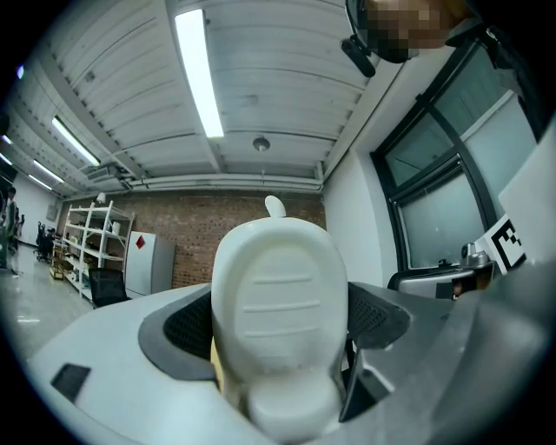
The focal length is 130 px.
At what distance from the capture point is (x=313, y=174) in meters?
2.273

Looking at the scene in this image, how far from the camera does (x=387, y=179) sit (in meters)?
1.296

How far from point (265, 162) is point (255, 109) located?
940 mm

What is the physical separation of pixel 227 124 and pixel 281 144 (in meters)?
0.776

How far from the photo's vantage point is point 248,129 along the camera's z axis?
4.788 ft

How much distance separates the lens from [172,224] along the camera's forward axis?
188.5 centimetres

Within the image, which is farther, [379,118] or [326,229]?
[326,229]

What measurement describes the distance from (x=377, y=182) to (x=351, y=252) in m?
0.895

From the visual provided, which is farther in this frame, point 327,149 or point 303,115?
point 327,149

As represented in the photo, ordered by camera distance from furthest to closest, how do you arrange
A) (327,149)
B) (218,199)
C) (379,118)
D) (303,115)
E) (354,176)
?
1. (218,199)
2. (327,149)
3. (354,176)
4. (303,115)
5. (379,118)

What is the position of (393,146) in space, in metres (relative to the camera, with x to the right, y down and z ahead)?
(1.426, -0.939, 1.202)

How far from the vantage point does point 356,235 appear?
1420 mm

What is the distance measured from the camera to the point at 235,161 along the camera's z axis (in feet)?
6.616

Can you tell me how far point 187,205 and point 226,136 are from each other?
52.99 inches

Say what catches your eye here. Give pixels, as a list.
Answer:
- soap dish [280, 313]

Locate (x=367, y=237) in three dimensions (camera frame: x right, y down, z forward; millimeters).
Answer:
(934, 177, 1228)

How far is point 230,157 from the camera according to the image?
192.4 centimetres

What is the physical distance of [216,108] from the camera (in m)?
0.876
